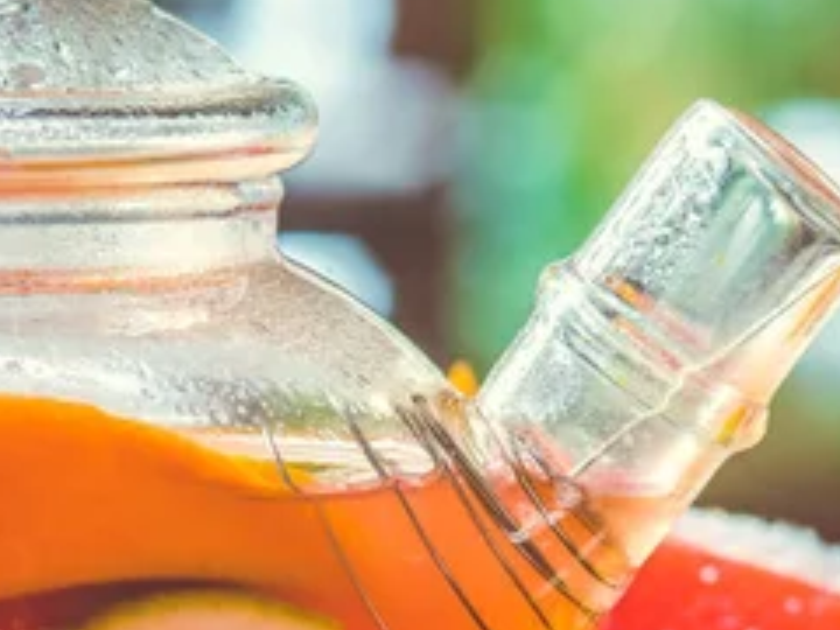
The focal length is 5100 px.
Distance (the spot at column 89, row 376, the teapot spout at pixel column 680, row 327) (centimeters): 6.0
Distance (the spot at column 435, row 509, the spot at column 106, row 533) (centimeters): 4.0
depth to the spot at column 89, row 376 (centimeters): 51.0
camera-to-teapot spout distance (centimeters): 51.7
